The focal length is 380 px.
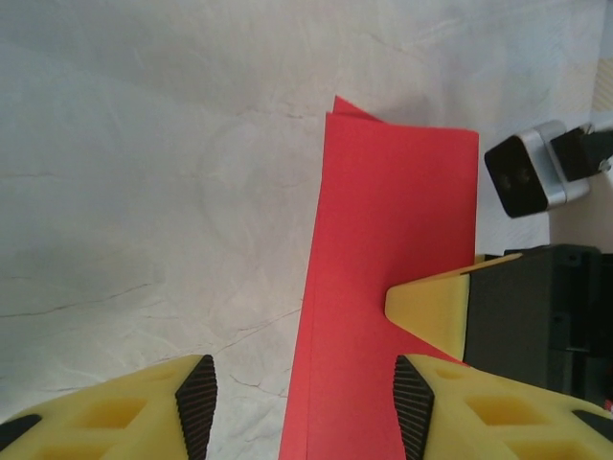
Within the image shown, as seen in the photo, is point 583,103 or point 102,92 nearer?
point 102,92

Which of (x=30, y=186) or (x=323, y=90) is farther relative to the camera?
(x=323, y=90)

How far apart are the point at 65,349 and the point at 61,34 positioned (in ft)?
0.266

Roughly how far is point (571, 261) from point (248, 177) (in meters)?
0.137

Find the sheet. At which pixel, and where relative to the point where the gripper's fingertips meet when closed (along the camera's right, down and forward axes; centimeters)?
(383, 220), offset (3.9, -4.0, 8.9)

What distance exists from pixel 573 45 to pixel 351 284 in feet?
1.569

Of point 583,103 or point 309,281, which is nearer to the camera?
point 309,281

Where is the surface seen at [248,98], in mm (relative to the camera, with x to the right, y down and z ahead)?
(-19, -47, 132)

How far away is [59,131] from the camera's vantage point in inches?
3.70

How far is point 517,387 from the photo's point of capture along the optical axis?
0.229 ft

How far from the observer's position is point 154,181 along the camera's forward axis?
0.112 m

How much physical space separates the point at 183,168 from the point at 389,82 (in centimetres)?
12.3

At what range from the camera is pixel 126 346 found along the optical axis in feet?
0.367

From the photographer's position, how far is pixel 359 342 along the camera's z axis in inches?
7.11

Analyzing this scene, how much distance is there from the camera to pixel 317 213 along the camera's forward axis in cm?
16.4

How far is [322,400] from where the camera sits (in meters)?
0.175

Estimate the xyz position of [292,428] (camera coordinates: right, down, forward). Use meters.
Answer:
(-0.004, 0.088, 0.167)

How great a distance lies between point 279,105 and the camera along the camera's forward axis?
0.142m
